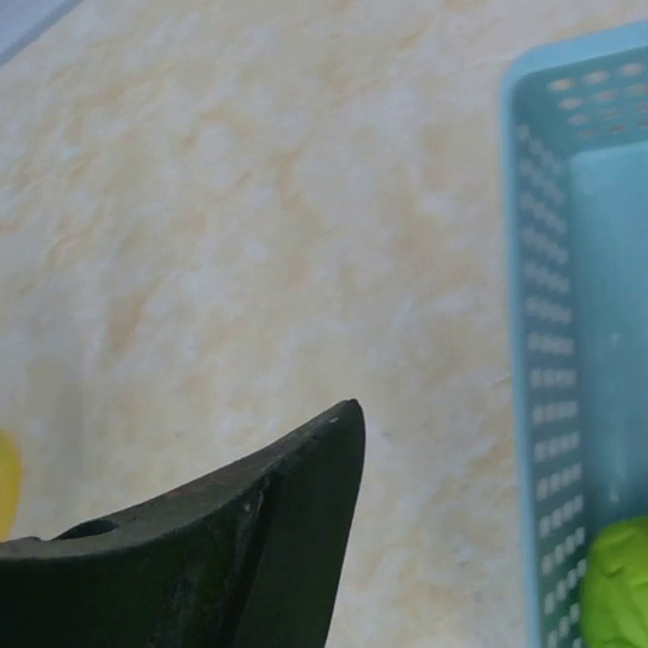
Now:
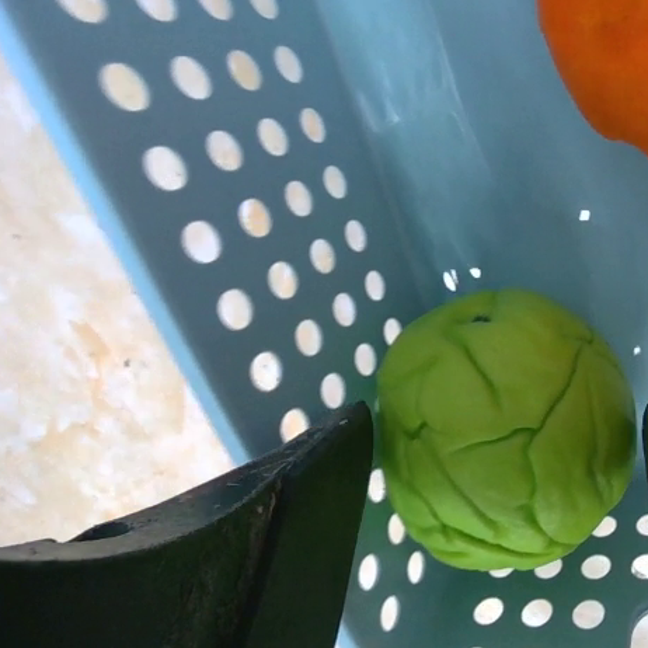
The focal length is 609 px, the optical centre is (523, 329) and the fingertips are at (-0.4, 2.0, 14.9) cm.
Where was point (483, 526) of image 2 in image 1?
[646, 639]
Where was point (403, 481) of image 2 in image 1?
[597, 605]
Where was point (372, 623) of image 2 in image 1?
out of view
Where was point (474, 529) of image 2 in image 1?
[640, 641]
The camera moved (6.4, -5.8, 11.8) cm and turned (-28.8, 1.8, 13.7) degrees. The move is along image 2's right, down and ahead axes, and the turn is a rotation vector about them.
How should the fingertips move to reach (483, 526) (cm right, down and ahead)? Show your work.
Match in image 1: (646, 639)
Lens distortion: small
With the camera's turn undone = (646, 639) rotated by (28.8, -1.8, -13.7) degrees = (643, 281)
Parallax in y = 281 − 526 = -245 px
Pixels from centre = 281 − 329 = -48 px
Depth = (focal length × move down − pixels from centre × move ahead) / parallax = (609 × (-5.8) − (-48) × 11.8) / (-245) = (-3532.2 − (-566.4)) / (-245) = -2965.8 / (-245) = 12.1 cm
Right of the camera = (x − centre x) × depth / focal length = (483 − 523) × 12.1 / 609 = -0.8 cm
Down from the camera = (y − centre y) × depth / focal length = (526 − 329) × 12.1 / 609 = 3.9 cm
Offset = (right, down, depth) − fingertips = (-0.8, 3.9, 12.1) − (-0.4, 2.0, 14.9) = (-0.4, 1.9, -2.8) cm
Is that point where the fingertips would close? maybe
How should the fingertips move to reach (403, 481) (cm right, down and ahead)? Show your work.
Match in image 1: (597, 605)
Lens distortion: small
With the camera's turn undone = (597, 605) rotated by (28.8, -1.8, -13.7) degrees = (595, 264)
Parallax in y = 264 − 481 = -217 px
Pixels from centre = 264 − 329 = -65 px
Depth = (focal length × move down − pixels from centre × move ahead) / parallax = (609 × (-5.8) − (-65) × 11.8) / (-217) = (-3532.2 − (-767)) / (-217) = -2765.2 / (-217) = 12.7 cm
Right of the camera = (x − centre x) × depth / focal length = (403 − 523) × 12.7 / 609 = -2.5 cm
Down from the camera = (y − centre y) × depth / focal length = (481 − 329) × 12.7 / 609 = 3.2 cm
Offset = (right, down, depth) − fingertips = (-2.5, 3.2, 12.7) − (-0.4, 2.0, 14.9) = (-2.1, 1.2, -2.2) cm
Is that point where the fingertips would close? maybe
